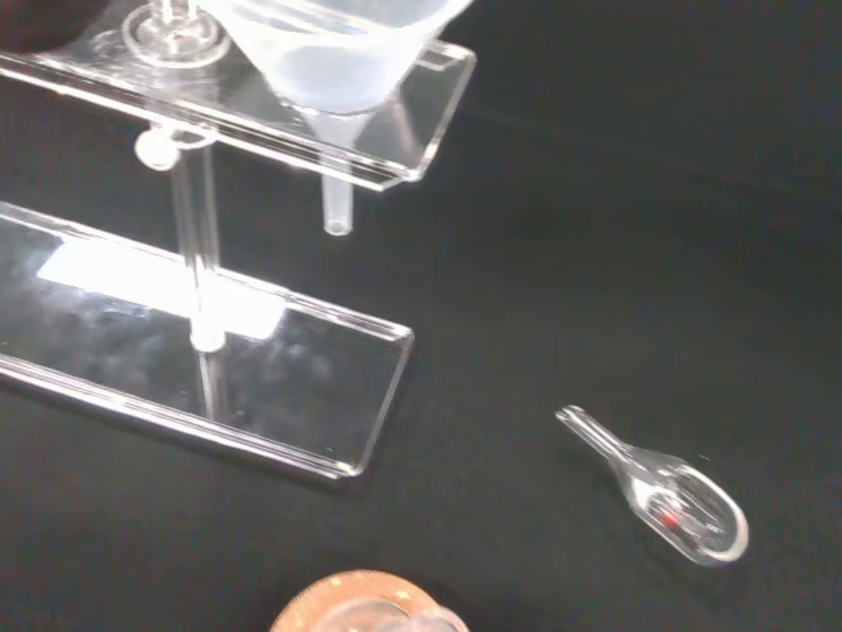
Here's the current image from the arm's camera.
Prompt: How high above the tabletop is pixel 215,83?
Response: about 7.3 in

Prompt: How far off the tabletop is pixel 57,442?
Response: about 0.0 in

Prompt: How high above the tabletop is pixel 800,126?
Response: about 1.2 in

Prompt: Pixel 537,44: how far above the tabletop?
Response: about 1.9 in

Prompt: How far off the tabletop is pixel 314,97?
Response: about 7.7 in

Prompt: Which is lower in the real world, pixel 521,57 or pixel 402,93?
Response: pixel 521,57

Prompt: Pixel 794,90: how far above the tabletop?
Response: about 2.3 in

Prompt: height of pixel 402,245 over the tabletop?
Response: about 0.0 in

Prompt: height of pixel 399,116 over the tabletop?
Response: about 7.4 in

